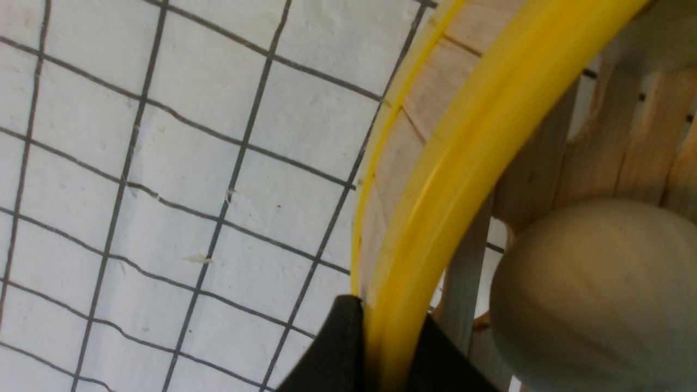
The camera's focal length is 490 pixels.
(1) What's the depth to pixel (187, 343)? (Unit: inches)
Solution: It's roughly 10.1 inches from the lens.
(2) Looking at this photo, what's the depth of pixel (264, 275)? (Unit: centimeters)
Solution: It's 23.8 centimeters away.
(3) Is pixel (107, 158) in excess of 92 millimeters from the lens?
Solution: yes
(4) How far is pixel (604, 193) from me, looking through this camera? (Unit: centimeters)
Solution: Its depth is about 12.8 centimeters.
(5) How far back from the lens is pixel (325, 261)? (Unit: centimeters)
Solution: 23.2 centimeters.
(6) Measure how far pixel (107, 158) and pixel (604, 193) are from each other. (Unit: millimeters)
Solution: Estimated: 205 millimeters.
